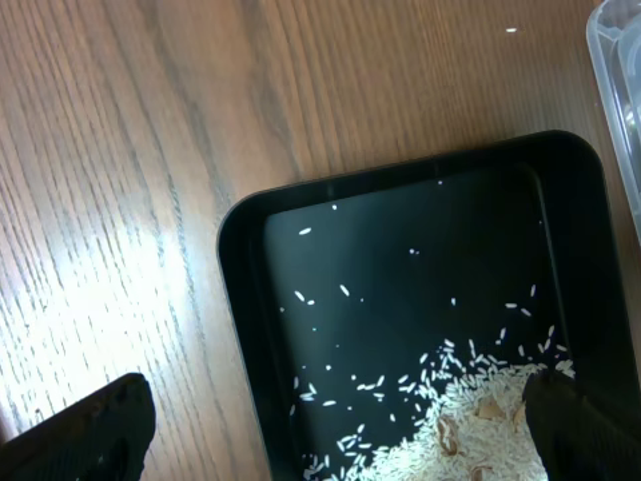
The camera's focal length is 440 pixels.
distance from camera to the surface at x=227, y=266: 204 mm
the surface at x=11, y=258 observed depth: 234 mm
depth at the surface at x=542, y=59: 243 mm
the surface at x=616, y=400 camera depth: 224 mm
the surface at x=569, y=150 depth from viewpoint: 210 mm
